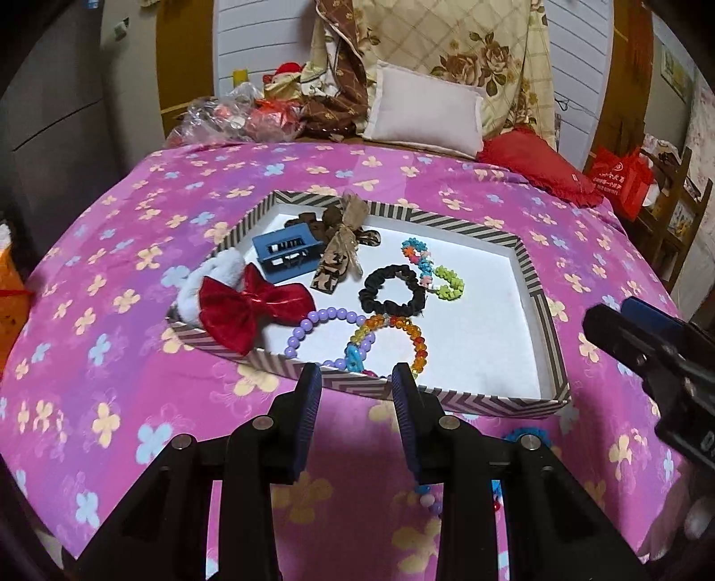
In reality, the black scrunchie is 6.4 centimetres wide.
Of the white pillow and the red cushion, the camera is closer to the red cushion.
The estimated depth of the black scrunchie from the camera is 26.4 centimetres.
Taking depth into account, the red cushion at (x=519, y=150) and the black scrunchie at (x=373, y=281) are 74.2 centimetres apart.
